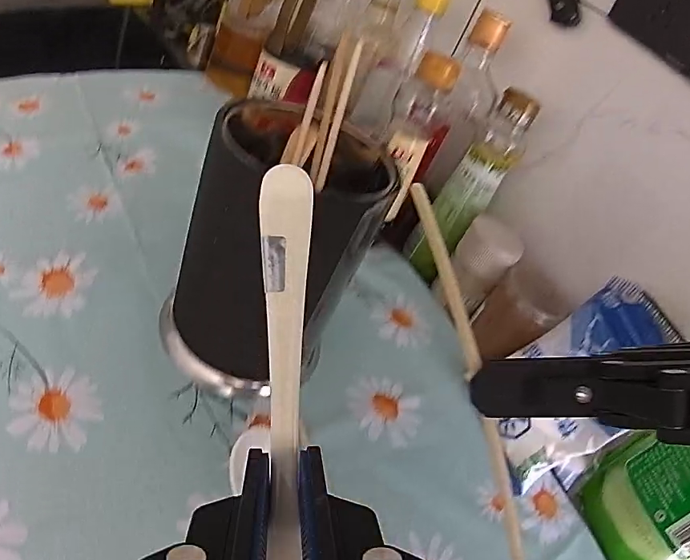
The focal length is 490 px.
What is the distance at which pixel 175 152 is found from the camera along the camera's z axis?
504 millimetres

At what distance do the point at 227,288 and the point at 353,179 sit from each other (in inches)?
4.03

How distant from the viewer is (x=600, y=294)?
0.382 metres

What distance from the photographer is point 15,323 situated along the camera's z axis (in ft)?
0.950

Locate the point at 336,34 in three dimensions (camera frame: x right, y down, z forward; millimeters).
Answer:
(-3, -289, 531)

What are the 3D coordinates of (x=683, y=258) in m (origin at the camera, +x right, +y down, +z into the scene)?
(0.279, -0.027, 0.339)

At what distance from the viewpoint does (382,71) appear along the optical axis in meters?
0.506

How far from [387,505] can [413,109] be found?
1.054 feet

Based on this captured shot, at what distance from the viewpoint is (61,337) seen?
29.8 cm

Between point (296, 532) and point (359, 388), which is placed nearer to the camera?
point (296, 532)

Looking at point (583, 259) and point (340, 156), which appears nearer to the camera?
point (340, 156)

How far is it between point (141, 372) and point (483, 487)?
266 millimetres

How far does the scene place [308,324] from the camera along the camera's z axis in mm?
298

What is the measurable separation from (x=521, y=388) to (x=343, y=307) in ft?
0.911

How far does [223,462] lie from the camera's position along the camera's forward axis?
0.284m

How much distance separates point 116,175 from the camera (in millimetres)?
443

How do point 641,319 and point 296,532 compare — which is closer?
point 296,532

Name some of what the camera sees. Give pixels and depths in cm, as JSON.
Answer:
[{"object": "black holder", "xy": [223, 259], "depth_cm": 26.3}]
